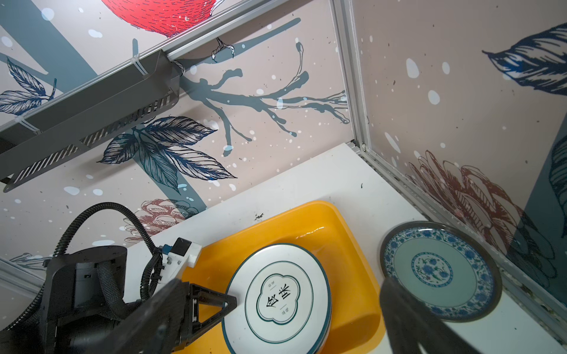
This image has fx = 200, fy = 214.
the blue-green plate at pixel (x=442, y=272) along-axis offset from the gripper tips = 6.2 inches
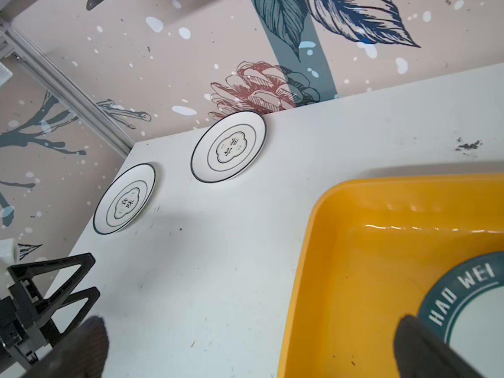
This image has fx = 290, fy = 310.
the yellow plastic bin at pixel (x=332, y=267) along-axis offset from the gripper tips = 7.9 inches
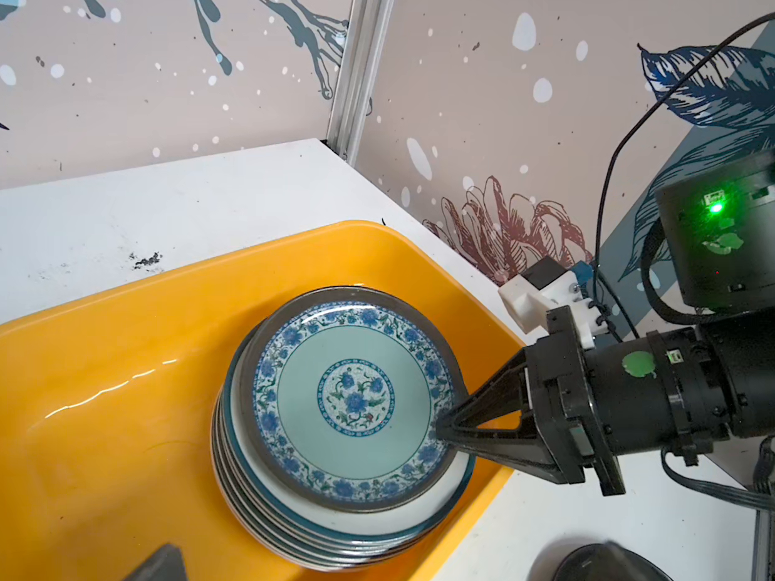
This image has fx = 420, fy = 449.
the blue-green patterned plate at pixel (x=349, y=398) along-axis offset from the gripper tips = 7.2 inches
